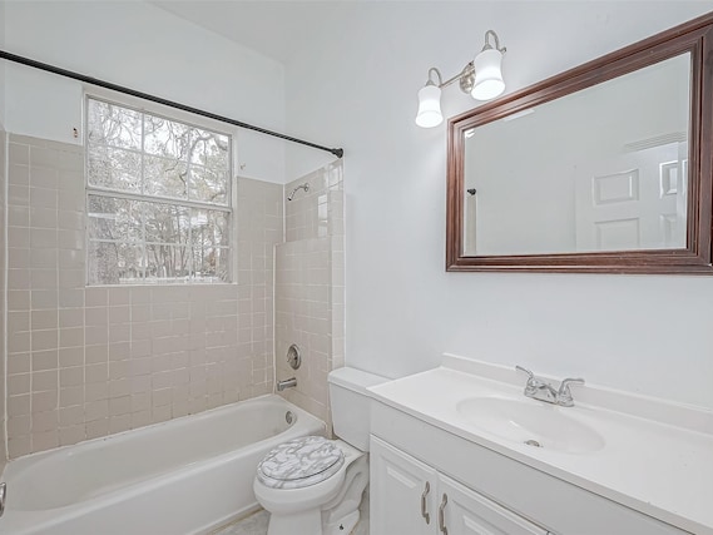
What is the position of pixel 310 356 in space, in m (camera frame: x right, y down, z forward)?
(-0.31, 0.59, 2.20)

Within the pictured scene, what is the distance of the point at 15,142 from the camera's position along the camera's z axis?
5.30ft

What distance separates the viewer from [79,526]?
1274 millimetres

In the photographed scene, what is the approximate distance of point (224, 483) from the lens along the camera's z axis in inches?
64.3

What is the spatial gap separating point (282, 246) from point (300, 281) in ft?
1.16

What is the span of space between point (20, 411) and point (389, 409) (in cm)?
186

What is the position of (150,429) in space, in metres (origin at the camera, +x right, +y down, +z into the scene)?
(-1.23, 0.97, 1.96)

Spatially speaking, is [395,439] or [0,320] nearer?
[395,439]

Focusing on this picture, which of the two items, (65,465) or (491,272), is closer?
(491,272)

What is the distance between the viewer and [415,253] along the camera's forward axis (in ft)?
5.45

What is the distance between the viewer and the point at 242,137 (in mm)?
2440

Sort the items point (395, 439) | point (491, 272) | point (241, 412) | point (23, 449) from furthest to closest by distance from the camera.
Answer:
point (241, 412)
point (23, 449)
point (491, 272)
point (395, 439)

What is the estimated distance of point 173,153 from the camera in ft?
7.21

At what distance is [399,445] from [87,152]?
223 centimetres

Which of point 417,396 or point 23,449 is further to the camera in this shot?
point 23,449

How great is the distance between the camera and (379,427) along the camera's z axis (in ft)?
4.04

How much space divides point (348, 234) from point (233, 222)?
93 centimetres

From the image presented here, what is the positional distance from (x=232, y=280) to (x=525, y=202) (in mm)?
1933

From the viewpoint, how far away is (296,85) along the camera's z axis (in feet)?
8.35

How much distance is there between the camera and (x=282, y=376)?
2477 mm

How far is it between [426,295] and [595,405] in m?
0.74

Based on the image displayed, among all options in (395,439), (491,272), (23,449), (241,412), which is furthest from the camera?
(241,412)

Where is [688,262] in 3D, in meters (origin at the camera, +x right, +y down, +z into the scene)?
(0.89, -0.01, 0.93)
